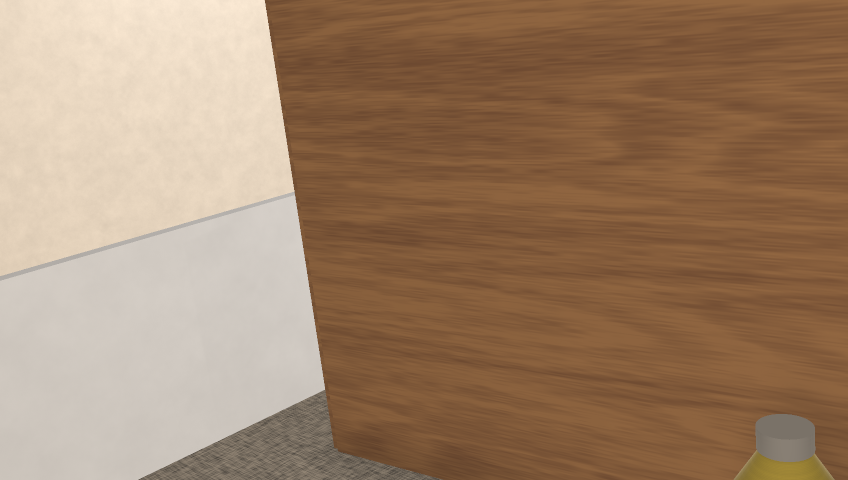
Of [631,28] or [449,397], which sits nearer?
[631,28]

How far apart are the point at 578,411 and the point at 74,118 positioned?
298.1 centimetres

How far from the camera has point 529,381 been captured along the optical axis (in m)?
0.658

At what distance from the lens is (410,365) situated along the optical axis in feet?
2.374

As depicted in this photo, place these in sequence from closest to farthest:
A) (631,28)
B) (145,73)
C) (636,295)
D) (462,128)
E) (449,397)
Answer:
(631,28)
(636,295)
(462,128)
(449,397)
(145,73)

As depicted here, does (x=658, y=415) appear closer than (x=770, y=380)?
No

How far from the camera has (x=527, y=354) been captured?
25.69 inches

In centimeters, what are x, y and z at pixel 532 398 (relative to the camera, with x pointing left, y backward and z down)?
(-7.7, -66.1, 11.3)

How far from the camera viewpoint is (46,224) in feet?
10.650

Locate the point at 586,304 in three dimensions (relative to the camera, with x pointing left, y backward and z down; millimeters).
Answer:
(-107, -612, 43)

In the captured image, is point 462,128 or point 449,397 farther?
point 449,397

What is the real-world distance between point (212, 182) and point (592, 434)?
10.220 ft

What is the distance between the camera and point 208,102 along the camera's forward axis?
11.591 feet

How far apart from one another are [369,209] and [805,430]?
1.134 feet

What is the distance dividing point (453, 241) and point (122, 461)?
612 millimetres

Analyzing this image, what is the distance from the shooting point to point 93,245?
132.00 inches

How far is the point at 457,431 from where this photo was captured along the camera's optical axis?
713mm

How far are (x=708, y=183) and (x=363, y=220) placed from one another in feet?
0.896

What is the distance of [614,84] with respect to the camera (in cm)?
55.7

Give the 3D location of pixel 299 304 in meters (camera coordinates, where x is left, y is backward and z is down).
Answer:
(0.166, -1.239, 0.086)

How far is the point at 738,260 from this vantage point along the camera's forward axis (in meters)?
0.542

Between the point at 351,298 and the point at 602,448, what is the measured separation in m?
0.230

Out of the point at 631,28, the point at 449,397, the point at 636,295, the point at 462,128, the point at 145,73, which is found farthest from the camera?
the point at 145,73
